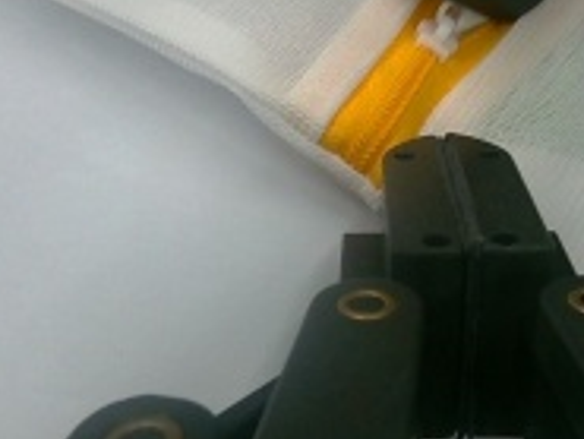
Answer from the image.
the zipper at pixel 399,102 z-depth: 116 millimetres.
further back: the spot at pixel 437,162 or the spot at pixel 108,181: The spot at pixel 108,181.
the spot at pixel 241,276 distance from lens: 115 millimetres.
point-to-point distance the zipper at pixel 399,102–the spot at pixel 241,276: 39 millimetres.
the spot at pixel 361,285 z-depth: 75 millimetres.
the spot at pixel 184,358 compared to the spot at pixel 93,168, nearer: The spot at pixel 184,358.
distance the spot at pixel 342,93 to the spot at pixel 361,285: 54 millimetres.
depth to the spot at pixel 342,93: 120 millimetres.
